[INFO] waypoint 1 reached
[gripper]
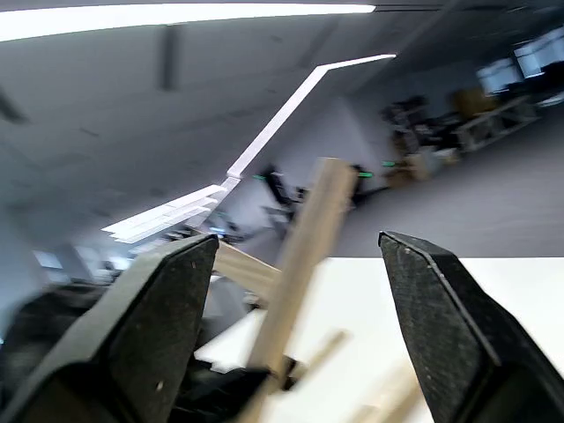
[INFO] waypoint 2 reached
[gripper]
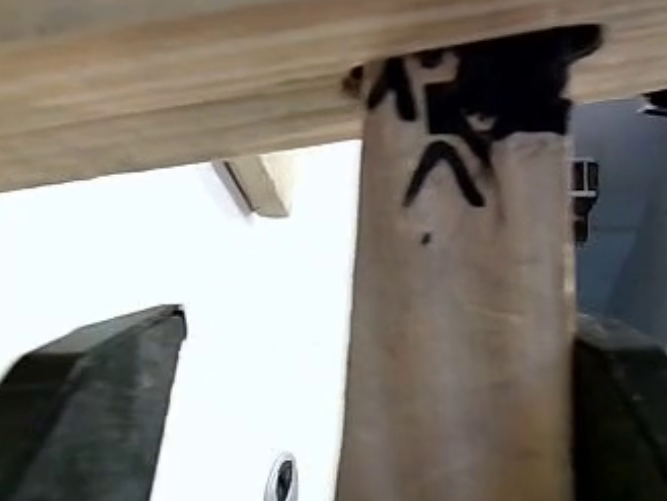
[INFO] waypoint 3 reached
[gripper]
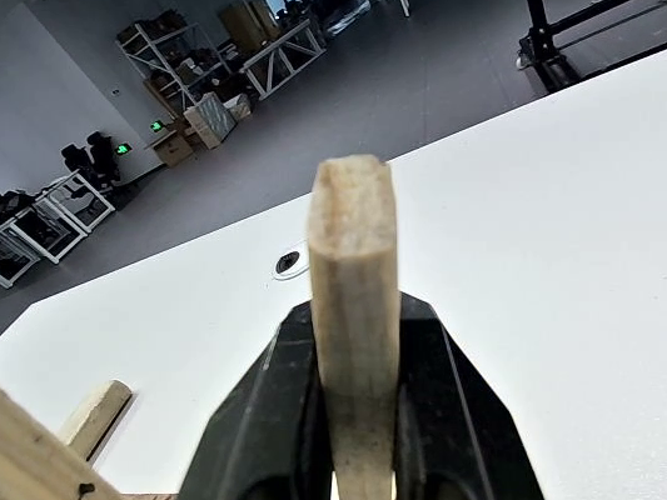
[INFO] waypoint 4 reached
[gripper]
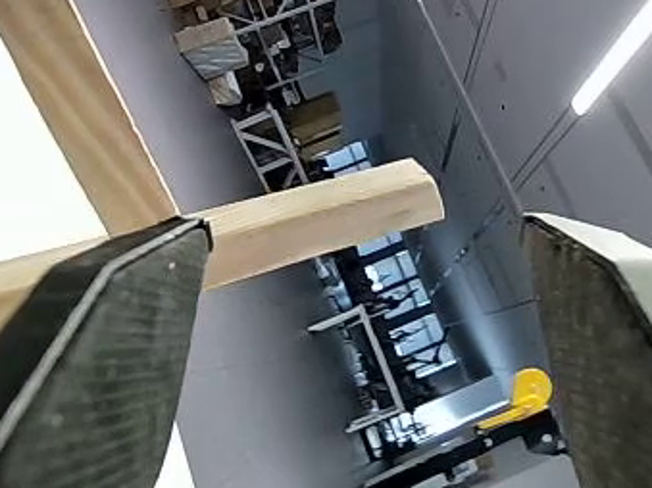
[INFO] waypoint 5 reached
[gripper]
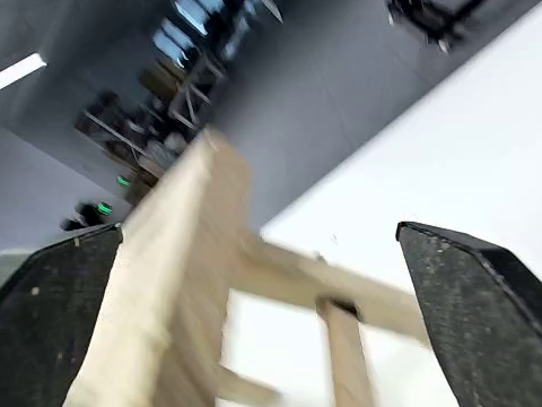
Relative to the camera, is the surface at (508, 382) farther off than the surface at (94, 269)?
Nope.
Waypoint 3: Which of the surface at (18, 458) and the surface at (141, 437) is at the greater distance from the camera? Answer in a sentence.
Comparing how far the surface at (18, 458) and the surface at (141, 437) are from the camera, the farther is the surface at (141, 437).
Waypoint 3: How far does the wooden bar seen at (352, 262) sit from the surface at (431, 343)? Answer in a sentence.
The actual distance between the surface at (431, 343) and the wooden bar seen at (352, 262) is close to 2.5 cm.
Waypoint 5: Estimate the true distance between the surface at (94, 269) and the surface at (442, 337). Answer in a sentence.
The real-world distance between the surface at (94, 269) and the surface at (442, 337) is approximately 8.6 cm.
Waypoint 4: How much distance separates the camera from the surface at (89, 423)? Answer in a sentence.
From where the picture was taken, the surface at (89, 423) is about 6.9 cm away.
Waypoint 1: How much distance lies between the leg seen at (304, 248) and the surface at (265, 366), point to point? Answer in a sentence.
A string stretched from the leg seen at (304, 248) to the surface at (265, 366) would measure 8.0 cm.
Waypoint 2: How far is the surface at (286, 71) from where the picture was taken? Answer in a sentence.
The estimated depth of the surface at (286, 71) from the camera is 8.2 cm.
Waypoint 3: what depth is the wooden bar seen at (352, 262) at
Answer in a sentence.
The camera sees the wooden bar seen at (352, 262) at a depth of 5.5 cm.
